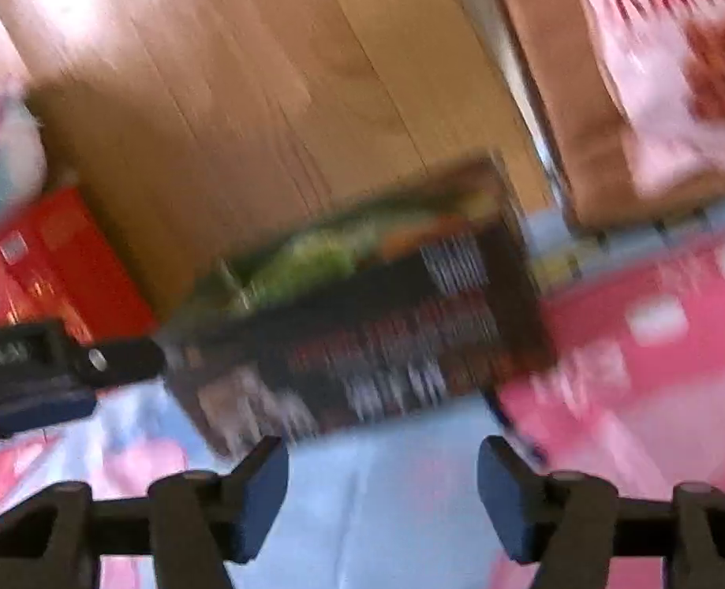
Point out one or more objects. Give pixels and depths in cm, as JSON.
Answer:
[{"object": "pink bag", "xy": [719, 2], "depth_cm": 28.6}, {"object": "box", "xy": [364, 329], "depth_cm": 27.2}]

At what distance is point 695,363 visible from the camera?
0.216 m

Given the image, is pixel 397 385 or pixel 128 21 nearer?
pixel 397 385

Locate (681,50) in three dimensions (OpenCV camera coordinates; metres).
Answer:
(0.203, -0.159, 0.314)

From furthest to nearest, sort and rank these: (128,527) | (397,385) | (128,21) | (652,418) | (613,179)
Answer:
(128,21) > (613,179) > (397,385) > (652,418) > (128,527)

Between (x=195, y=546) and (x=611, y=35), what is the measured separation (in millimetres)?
390

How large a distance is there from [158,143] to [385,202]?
0.955ft

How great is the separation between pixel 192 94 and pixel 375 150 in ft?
0.588

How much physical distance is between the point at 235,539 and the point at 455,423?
193 mm

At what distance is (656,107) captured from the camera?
349mm

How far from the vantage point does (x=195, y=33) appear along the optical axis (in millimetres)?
474

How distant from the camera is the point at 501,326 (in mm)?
256

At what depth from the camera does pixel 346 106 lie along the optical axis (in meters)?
0.489

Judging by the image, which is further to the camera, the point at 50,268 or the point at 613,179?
the point at 50,268

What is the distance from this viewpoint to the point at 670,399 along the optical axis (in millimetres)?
207

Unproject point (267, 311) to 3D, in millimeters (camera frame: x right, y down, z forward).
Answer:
(-46, 8, 282)

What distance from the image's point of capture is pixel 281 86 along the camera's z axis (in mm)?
487

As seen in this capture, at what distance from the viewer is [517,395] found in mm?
259
